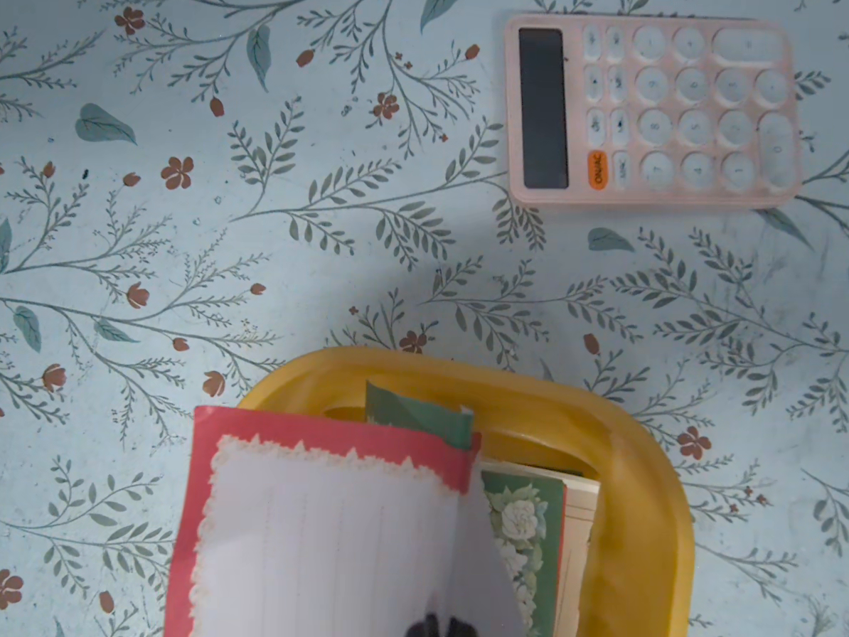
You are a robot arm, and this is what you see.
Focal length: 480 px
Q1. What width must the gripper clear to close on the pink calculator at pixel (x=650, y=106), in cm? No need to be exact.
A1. About 9 cm

